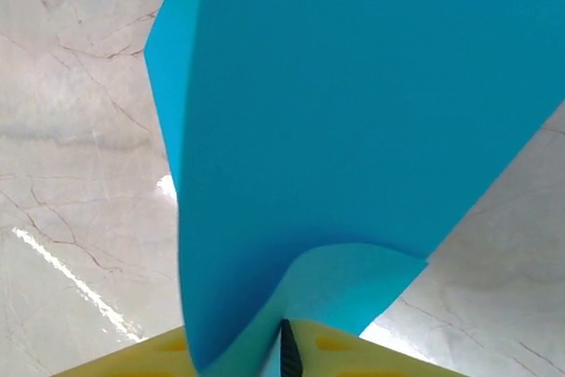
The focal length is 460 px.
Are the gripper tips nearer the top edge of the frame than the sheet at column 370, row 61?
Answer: No.
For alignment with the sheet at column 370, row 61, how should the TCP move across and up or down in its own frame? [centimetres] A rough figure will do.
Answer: Shift 3 centimetres to the right and 5 centimetres up.
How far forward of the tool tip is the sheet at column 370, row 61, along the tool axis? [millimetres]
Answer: Roughly 40 millimetres ahead of the tips.
